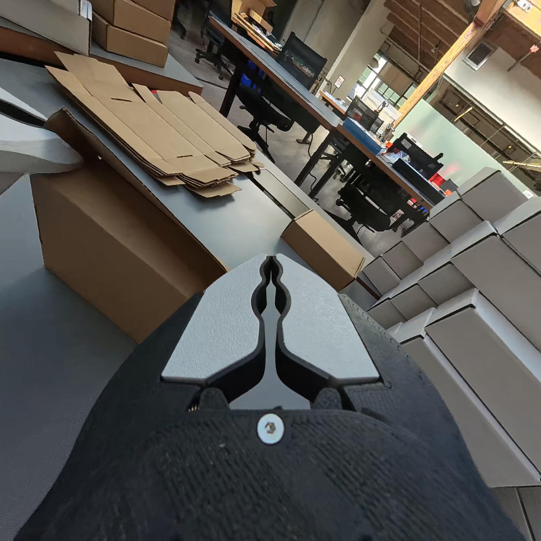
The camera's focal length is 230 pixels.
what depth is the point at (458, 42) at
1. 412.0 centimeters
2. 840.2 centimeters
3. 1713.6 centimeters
1.
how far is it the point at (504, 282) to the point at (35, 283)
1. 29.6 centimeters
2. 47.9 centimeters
2.
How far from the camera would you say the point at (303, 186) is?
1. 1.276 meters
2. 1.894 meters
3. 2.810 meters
3.
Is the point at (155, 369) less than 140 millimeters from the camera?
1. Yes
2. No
1.
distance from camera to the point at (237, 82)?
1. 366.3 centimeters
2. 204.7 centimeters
2.
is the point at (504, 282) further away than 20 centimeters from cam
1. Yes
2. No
1.
